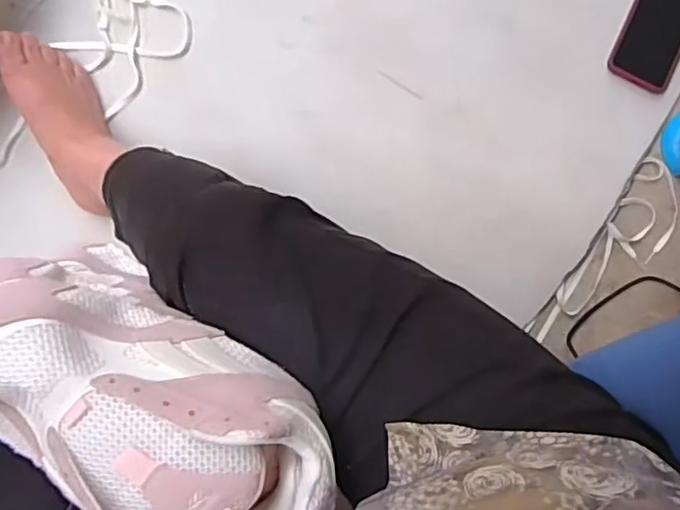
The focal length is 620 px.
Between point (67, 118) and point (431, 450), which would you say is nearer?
point (431, 450)

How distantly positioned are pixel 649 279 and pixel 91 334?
2.051 ft

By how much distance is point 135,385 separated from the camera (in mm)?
376

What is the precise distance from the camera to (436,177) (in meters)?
0.74

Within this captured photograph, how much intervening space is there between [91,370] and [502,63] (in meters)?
0.57

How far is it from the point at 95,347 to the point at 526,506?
0.857 ft

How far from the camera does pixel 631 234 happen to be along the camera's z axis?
723 millimetres

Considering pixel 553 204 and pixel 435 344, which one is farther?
pixel 553 204

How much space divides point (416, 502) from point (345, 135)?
1.644ft

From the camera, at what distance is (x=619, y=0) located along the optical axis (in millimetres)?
715

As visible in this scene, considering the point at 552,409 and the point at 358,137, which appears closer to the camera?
the point at 552,409

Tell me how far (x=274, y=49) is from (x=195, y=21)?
0.10 m

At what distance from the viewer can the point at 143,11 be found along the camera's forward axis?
0.79 metres

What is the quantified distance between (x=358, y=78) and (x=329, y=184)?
131mm

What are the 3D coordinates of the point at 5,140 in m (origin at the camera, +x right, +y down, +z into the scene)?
(-0.363, -0.126, 0.805)

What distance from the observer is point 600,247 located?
2.361 feet

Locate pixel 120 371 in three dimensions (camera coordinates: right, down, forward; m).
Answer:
(-0.120, 0.068, 0.384)

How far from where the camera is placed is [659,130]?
718 mm

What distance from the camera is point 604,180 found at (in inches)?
27.93

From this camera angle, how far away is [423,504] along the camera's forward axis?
333 mm

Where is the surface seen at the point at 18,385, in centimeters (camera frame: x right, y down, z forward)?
(-16.9, 7.3, 37.9)
